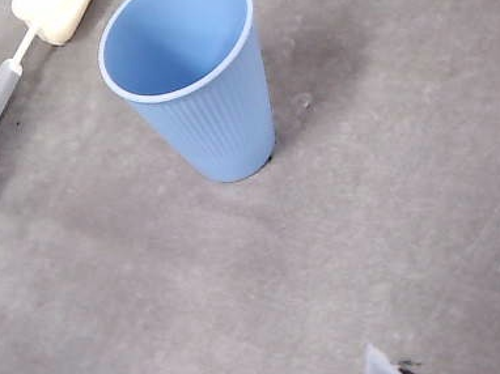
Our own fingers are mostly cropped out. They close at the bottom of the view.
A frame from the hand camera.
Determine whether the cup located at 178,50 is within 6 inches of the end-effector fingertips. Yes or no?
no

